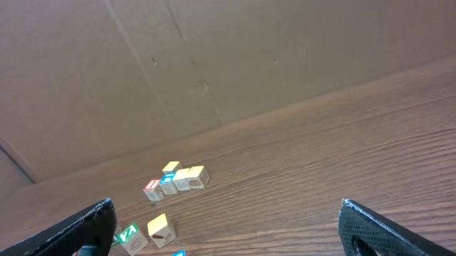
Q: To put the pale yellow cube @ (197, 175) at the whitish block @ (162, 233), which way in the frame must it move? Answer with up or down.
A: Down.
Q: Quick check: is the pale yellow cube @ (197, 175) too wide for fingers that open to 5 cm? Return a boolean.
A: False
